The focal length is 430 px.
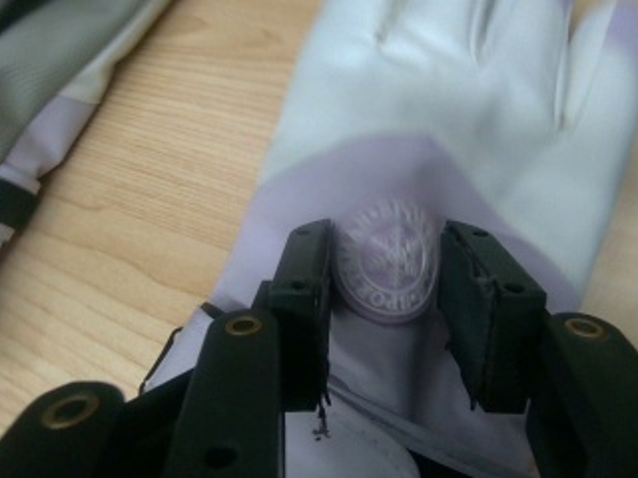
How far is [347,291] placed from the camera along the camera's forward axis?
0.10 m

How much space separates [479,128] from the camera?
0.15 metres

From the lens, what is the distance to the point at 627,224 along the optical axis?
13.5 centimetres

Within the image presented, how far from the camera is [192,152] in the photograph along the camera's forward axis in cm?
17.8

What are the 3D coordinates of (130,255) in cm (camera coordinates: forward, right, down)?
(17.0, -7.2, 0.6)

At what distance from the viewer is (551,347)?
2.51 inches

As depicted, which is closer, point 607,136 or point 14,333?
point 607,136

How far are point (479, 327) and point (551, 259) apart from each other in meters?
0.07

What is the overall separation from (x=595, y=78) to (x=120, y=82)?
193 millimetres

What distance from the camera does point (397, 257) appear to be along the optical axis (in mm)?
101

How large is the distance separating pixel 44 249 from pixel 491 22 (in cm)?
19.6

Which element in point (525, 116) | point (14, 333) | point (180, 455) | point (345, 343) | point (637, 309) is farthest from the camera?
point (14, 333)

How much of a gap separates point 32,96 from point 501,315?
7.44 inches

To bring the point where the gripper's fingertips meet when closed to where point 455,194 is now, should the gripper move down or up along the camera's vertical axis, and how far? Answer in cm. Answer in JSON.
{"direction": "up", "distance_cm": 2.1}

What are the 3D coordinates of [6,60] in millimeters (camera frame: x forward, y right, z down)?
(173, -120, -69)

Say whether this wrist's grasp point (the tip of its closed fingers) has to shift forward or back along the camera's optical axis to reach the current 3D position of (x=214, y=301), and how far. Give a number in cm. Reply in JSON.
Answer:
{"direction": "forward", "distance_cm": 3.8}

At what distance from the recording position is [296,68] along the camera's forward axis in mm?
177

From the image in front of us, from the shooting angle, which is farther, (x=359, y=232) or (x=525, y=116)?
(x=525, y=116)

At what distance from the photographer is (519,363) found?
0.07 meters

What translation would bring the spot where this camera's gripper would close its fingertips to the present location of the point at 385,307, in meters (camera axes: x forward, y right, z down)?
(-0.014, 0.000, 0.009)

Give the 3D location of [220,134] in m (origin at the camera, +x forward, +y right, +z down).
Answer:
(0.178, -0.040, -0.042)

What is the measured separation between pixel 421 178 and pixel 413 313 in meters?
0.06

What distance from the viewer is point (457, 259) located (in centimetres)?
9.0

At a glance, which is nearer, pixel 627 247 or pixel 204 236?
pixel 627 247

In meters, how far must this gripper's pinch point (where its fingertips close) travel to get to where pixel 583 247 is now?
0.07

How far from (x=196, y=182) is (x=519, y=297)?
13.6 cm

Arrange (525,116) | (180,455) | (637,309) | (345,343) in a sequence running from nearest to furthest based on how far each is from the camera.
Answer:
(180,455) → (345,343) → (637,309) → (525,116)
